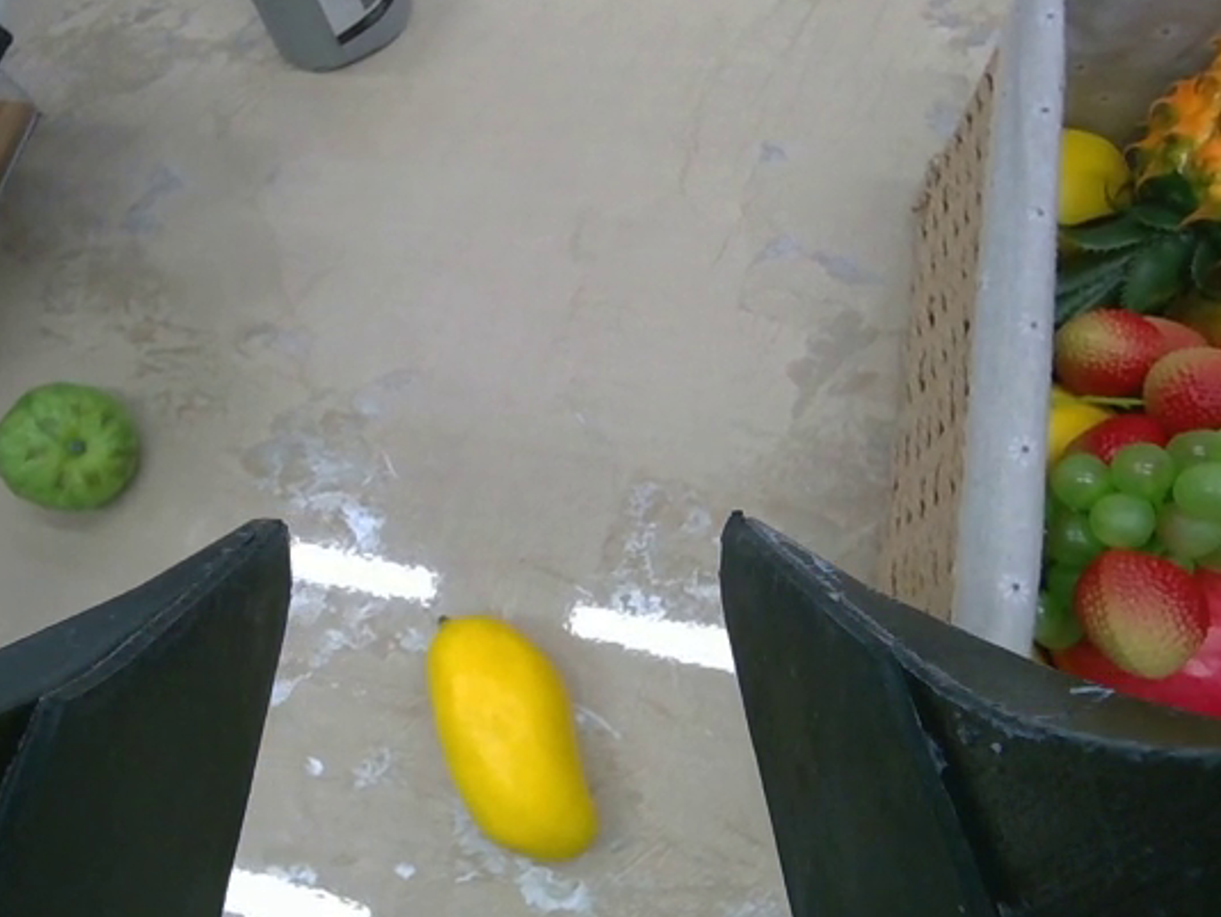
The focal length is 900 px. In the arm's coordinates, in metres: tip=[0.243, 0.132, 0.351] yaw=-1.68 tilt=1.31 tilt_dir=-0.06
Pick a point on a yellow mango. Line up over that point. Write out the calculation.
Yellow mango: at (499, 698)
Where the gripper would land: (617, 741)
Error right in the picture: about -0.050 m
Error up in the picture: about 0.014 m
Picture right, in the arm's axes = (cos(yaw), sin(yaw)) = (cos(-1.68), sin(-1.68)) = (-0.109, -0.994)
Picture up, in the arm's axes = (-sin(yaw), cos(yaw)) = (0.994, -0.109)
Move = error right * picture right + error up * picture up = -0.050 * (-0.109, -0.994) + 0.014 * (0.994, -0.109) = (0.019, 0.048) m
Goal = tip + move = (0.243, 0.132) + (0.019, 0.048) = (0.262, 0.180) m
Distance to move = sqrt(0.019^2 + 0.048^2) = 0.052 m
Already lined up (within 0.02 m)? 0.052 >= 0.02, so no
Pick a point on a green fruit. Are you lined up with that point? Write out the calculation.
Green fruit: at (67, 442)
Where the gripper would land: (617, 741)
Error right in the picture: about -0.292 m
Error up in the picture: about 0.152 m
Picture right, in the arm's axes = (cos(yaw), sin(yaw)) = (cos(-1.68), sin(-1.68)) = (-0.109, -0.994)
Picture up, in the arm's axes = (-sin(yaw), cos(yaw)) = (0.994, -0.109)
Move = error right * picture right + error up * picture up = -0.292 * (-0.109, -0.994) + 0.152 * (0.994, -0.109) = (0.183, 0.274) m
Goal = tip + move = (0.243, 0.132) + (0.183, 0.274) = (0.426, 0.406) m
Distance to move = sqrt(0.183^2 + 0.274^2) = 0.329 m
Lined up (within 0.02 m)? 0.329 >= 0.02, so no
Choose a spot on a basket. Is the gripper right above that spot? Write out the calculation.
Basket: at (1119, 12)
Where the gripper would land: (617, 741)
Error right in the picture: about 0.241 m
Error up in the picture: about 0.282 m
Picture right, in the arm's axes = (cos(yaw), sin(yaw)) = (cos(-1.68), sin(-1.68)) = (-0.109, -0.994)
Picture up, in the arm's axes = (-sin(yaw), cos(yaw)) = (0.994, -0.109)
Move = error right * picture right + error up * picture up = 0.241 * (-0.109, -0.994) + 0.282 * (0.994, -0.109) = (0.254, -0.270) m
Goal = tip + move = (0.243, 0.132) + (0.254, -0.270) = (0.497, -0.138) m
Distance to move = sqrt(0.254^2 + (-0.270)^2) = 0.371 m
Lined up (within 0.02 m)? 0.371 >= 0.02, so no
